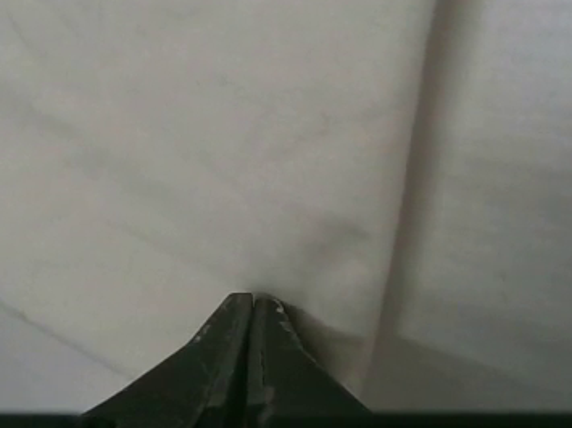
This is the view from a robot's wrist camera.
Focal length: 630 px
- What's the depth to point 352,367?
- 14.0 cm.
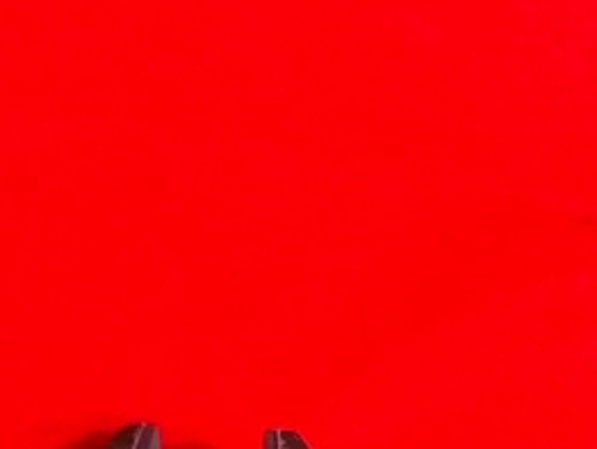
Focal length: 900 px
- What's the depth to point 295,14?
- 17.3 cm.
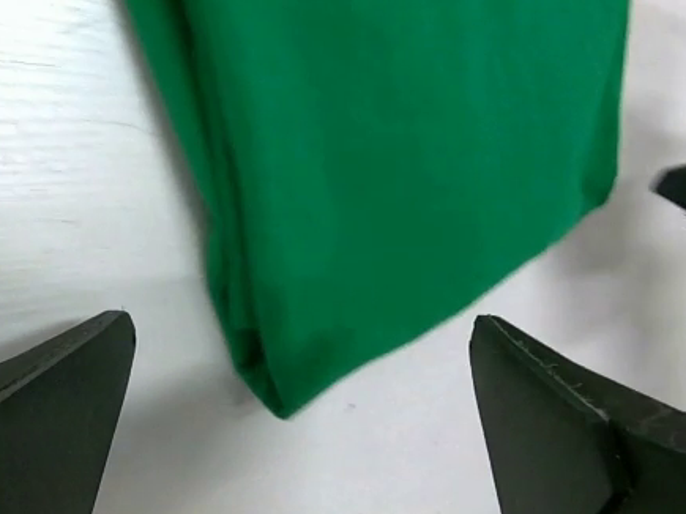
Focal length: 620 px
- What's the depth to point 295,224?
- 18.8 cm.
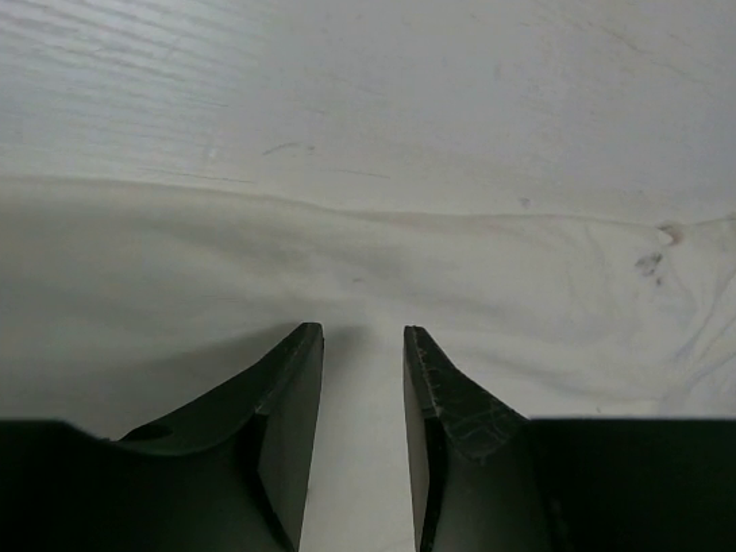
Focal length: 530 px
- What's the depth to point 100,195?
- 12.6 cm.
